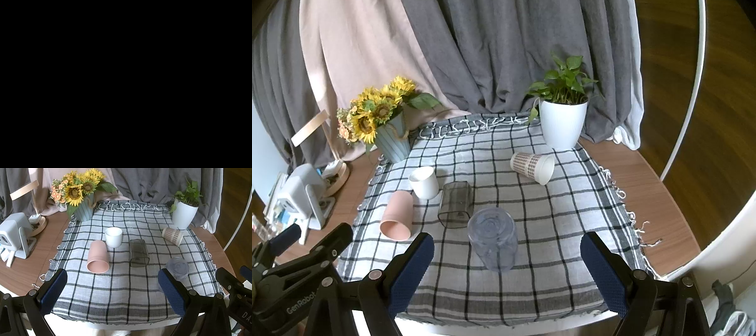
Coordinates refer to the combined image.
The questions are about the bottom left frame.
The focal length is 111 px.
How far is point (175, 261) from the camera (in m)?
0.25
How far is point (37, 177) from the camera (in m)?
0.51
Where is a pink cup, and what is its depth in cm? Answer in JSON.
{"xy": [97, 257], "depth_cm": 33.4}
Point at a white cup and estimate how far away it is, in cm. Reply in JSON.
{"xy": [113, 236], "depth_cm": 40.4}
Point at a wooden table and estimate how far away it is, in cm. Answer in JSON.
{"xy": [28, 265], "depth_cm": 38.5}
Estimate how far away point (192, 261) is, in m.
0.38
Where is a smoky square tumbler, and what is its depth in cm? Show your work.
Position in the image: (139, 253)
Edge pixels: (139, 239), (139, 267)
Size in pixels = 267 - 239 = 28 px
Physical size ~ 10.6 cm
Distance = focal length * physical size / size in pixels = 111 * 10.6 / 28 = 42.0 cm
